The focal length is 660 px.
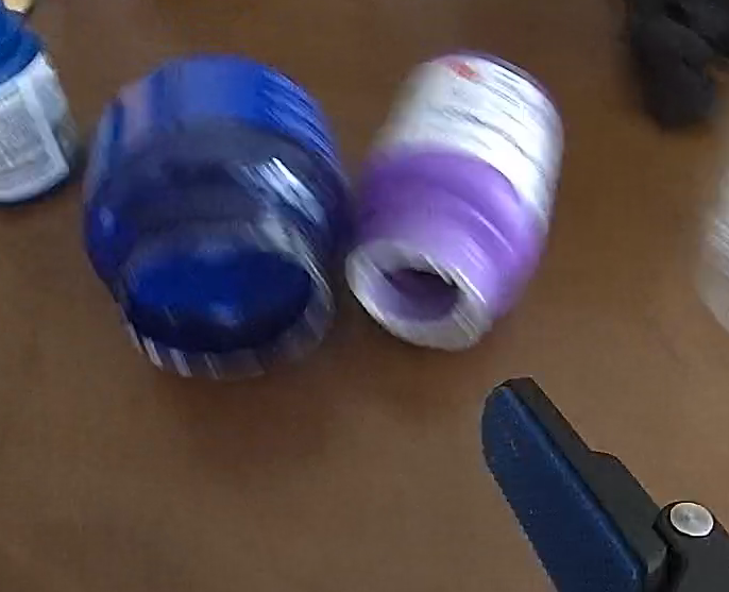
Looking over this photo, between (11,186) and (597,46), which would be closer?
(11,186)

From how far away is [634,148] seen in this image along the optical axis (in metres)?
0.291

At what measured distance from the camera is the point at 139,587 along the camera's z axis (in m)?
0.177

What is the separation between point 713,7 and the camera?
312mm

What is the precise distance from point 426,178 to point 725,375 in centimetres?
13.4

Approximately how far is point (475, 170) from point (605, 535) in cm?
14.2

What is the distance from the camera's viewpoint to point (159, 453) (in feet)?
0.677

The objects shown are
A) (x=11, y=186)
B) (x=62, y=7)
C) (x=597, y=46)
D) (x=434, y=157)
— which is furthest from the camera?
(x=62, y=7)

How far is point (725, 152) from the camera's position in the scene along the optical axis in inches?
11.28

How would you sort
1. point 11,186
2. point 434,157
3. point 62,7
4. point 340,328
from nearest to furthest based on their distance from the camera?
point 434,157
point 340,328
point 11,186
point 62,7

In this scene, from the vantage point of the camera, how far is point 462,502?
0.638 feet

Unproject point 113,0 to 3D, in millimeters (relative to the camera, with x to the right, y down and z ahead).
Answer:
(-186, -224, 433)

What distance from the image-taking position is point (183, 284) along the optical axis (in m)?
0.180

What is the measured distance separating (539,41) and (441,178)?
203mm

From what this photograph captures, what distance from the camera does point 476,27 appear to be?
0.368m

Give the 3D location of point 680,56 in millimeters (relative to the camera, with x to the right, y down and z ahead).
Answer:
(168, -111, 292)

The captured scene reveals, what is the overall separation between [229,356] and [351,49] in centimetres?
22.5

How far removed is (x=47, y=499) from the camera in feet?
0.636

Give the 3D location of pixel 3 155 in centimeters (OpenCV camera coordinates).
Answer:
(-16.3, -6.2, 26.1)

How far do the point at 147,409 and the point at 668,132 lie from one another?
27.0 cm

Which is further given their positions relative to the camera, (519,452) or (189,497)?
(189,497)

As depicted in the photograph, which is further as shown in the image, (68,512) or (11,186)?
(11,186)

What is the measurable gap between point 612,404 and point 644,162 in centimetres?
12.9
